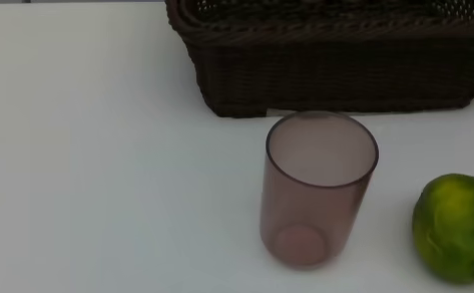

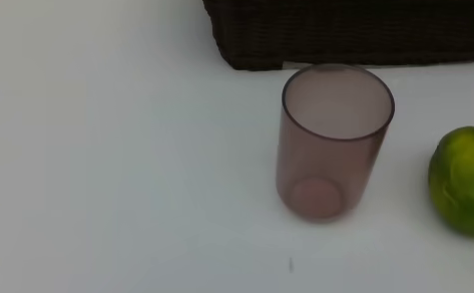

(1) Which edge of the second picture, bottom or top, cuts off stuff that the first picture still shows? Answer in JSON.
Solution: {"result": "top"}
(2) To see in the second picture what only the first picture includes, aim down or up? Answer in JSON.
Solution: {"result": "up"}
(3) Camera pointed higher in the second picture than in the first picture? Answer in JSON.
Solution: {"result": "no"}
